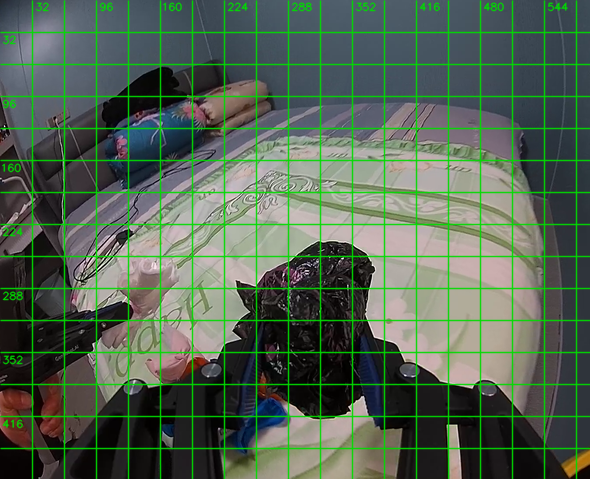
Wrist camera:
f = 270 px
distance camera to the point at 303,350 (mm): 95
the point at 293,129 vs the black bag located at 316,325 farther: point at 293,129
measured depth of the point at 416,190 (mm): 504
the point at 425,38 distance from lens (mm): 1042
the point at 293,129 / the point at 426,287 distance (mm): 1205
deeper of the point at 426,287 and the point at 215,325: point at 215,325
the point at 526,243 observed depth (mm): 331
